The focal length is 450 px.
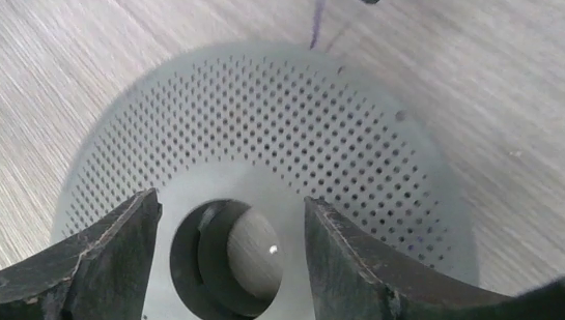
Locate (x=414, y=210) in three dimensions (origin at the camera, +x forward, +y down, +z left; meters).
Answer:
(0.172, 0.019, -0.048)

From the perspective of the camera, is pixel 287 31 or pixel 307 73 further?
pixel 287 31

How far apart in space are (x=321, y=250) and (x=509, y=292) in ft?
0.47

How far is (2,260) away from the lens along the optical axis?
319 millimetres

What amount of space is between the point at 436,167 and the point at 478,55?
0.09m

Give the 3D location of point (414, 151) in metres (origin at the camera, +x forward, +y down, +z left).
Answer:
(0.176, -0.003, -0.050)

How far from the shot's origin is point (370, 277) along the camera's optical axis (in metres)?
0.08

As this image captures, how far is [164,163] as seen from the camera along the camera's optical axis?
20.8 cm

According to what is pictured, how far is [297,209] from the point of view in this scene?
7.31 inches

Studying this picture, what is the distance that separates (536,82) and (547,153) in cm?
3.5

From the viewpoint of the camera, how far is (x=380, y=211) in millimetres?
176

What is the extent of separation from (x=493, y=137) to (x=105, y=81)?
0.808 ft

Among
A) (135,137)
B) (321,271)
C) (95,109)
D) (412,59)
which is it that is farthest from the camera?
(95,109)

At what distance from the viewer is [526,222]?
0.22 meters

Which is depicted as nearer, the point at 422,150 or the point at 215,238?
the point at 422,150

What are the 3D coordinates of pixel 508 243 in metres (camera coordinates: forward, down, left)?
(0.222, 0.039, -0.105)

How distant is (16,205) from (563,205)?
346 millimetres

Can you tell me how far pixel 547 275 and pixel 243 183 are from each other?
0.476 feet

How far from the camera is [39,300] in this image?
0.06 m

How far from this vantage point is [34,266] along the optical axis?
0.265 feet

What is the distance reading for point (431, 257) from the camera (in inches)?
6.63

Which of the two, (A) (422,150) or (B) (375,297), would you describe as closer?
(B) (375,297)

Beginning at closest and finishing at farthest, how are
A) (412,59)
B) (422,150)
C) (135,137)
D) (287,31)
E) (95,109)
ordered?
(422,150) → (135,137) → (412,59) → (287,31) → (95,109)
